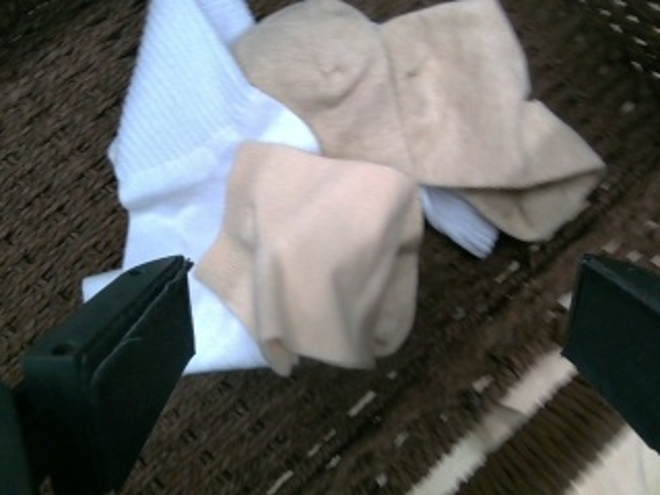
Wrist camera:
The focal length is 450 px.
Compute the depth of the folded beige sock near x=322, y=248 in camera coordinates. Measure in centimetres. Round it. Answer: 16 centimetres
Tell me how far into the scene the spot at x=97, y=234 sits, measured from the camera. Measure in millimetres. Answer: 207 millimetres
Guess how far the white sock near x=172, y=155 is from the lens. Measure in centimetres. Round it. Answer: 19 centimetres
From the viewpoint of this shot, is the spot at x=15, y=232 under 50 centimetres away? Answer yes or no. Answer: yes
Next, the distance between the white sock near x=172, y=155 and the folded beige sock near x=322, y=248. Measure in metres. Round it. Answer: 0.08 metres
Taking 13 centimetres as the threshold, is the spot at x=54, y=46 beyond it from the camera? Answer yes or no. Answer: yes
